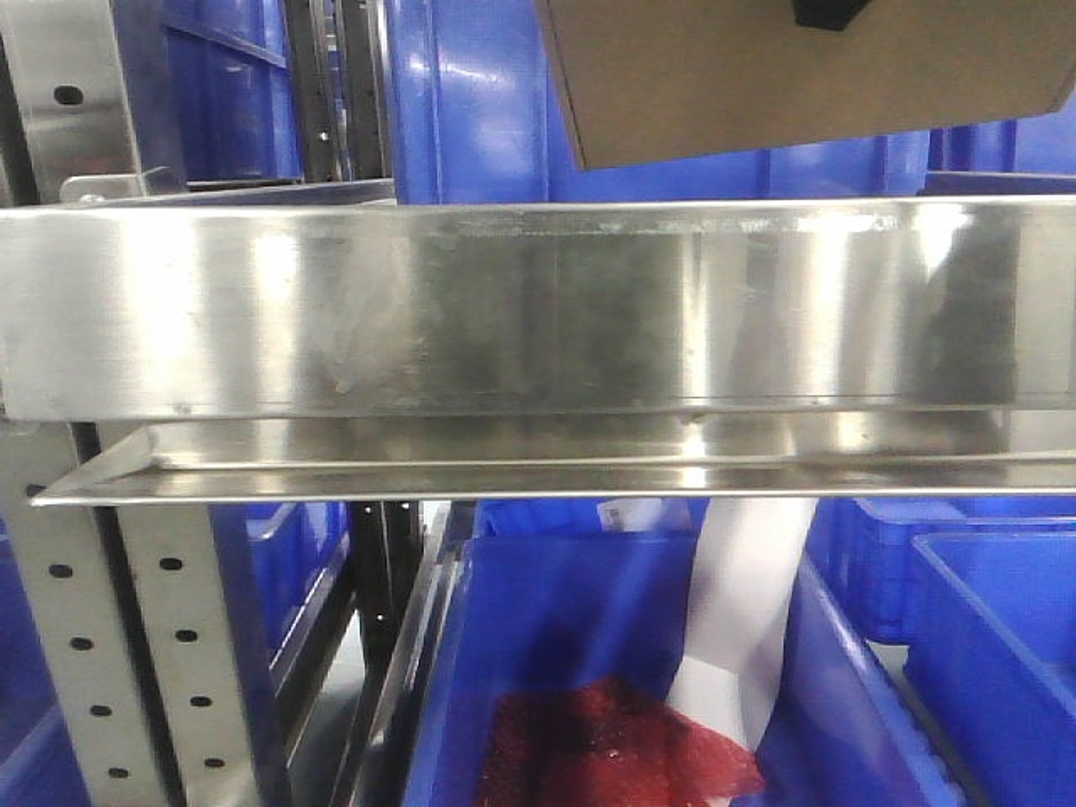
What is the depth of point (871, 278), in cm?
26.4
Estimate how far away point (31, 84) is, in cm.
36.4
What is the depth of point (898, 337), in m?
0.269
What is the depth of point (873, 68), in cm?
35.7
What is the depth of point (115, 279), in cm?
26.5
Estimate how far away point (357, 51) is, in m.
1.007
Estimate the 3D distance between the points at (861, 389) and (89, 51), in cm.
34.7
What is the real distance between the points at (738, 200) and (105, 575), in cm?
42.6
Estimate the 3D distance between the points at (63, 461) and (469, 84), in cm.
31.3
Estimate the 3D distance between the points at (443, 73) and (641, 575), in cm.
56.4
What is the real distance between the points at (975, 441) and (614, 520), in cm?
63.9
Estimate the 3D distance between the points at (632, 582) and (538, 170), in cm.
50.9
